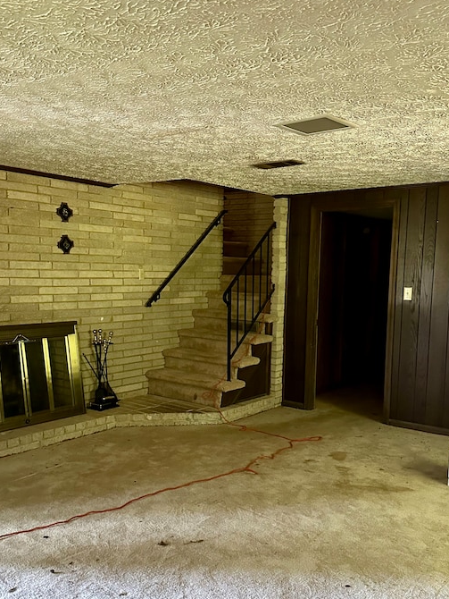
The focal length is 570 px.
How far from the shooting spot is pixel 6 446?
174 inches

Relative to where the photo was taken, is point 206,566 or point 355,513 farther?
point 355,513

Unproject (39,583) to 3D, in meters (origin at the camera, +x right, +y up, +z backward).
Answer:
(-0.88, -1.34, -2.63)

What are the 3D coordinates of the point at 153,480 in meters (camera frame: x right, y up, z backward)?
(-0.50, -1.29, -4.00)

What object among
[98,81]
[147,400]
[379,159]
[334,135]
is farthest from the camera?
[147,400]

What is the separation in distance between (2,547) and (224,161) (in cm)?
296

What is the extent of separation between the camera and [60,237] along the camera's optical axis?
539 centimetres

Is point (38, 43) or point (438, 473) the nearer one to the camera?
point (38, 43)

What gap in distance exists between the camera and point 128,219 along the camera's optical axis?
20.0 ft

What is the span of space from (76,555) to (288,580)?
1.10 metres

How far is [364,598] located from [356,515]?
94 cm

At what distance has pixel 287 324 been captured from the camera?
6.50 metres

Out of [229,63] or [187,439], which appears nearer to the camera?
[229,63]

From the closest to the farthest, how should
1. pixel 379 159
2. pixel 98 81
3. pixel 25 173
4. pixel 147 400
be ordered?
1. pixel 98 81
2. pixel 379 159
3. pixel 25 173
4. pixel 147 400

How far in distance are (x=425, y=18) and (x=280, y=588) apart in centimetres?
239

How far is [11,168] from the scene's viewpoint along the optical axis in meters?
4.85

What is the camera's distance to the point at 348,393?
7.25 metres

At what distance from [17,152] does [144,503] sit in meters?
2.62

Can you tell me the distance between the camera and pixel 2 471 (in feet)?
13.4

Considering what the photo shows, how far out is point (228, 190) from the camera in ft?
27.1

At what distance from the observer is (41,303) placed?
5226mm

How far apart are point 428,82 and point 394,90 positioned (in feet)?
0.52

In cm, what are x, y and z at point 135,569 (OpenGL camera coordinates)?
(-45, -134, -278)
